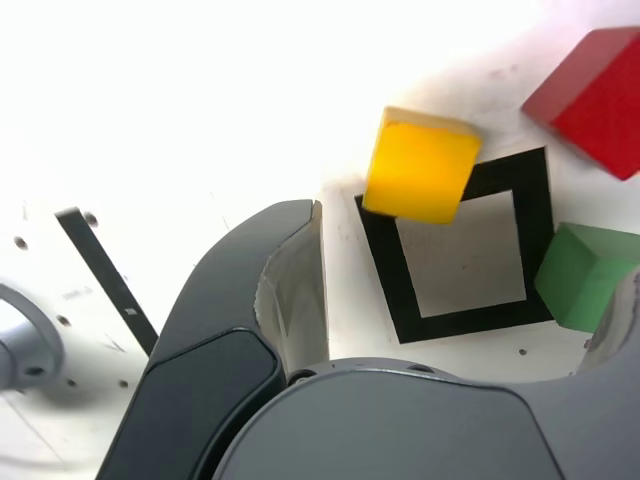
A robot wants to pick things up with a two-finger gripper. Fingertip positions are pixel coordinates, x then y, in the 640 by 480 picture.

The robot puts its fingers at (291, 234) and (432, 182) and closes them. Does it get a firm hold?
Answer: No

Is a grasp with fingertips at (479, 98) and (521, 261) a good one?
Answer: No

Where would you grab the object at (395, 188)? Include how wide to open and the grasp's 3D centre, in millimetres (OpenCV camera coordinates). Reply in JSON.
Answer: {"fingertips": [[350, 143], [477, 171]], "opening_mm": 63, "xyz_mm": [47, -41, 190]}

